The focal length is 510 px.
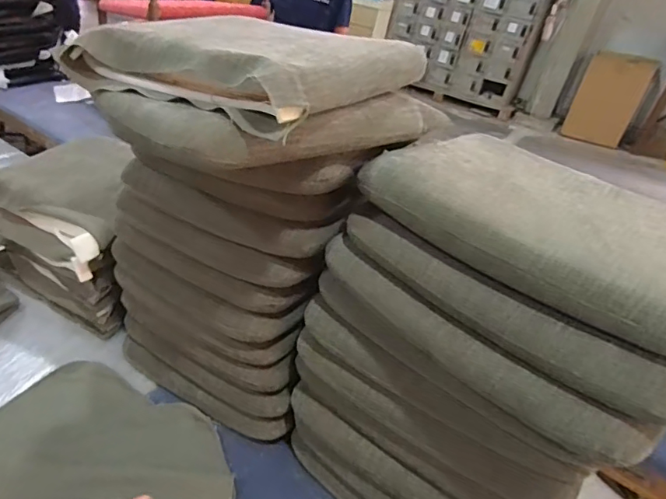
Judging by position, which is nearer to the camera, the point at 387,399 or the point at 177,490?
the point at 387,399

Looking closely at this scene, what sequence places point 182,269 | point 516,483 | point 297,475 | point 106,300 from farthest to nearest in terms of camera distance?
point 106,300 > point 297,475 > point 182,269 > point 516,483

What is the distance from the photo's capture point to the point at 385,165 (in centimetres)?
69.8

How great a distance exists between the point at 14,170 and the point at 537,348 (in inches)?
46.83

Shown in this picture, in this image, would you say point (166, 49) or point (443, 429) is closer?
point (166, 49)

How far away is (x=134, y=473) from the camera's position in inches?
35.45

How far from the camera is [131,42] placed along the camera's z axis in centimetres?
69.0

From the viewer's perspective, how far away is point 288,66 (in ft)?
1.938

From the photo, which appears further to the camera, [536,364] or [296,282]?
[296,282]

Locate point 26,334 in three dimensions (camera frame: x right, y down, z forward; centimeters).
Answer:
(-73.1, 20.4, 109.9)

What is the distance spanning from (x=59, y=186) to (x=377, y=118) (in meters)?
0.818

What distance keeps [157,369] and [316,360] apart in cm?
41.7

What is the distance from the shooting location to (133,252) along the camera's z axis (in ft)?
3.154

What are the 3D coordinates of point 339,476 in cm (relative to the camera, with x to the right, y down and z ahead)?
(0.3, 40.1, 92.9)

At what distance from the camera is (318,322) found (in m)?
0.832

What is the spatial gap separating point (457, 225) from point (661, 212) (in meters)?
0.358

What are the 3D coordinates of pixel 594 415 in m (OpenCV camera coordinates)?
(0.263, 0.172, 0.596)

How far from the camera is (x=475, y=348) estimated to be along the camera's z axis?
2.126 feet

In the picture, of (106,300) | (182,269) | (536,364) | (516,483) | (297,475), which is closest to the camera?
(536,364)

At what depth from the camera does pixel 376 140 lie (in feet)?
2.440

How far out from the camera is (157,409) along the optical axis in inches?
39.67

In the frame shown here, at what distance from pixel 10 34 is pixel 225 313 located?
1895 millimetres

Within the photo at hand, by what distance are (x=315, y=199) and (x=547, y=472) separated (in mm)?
475
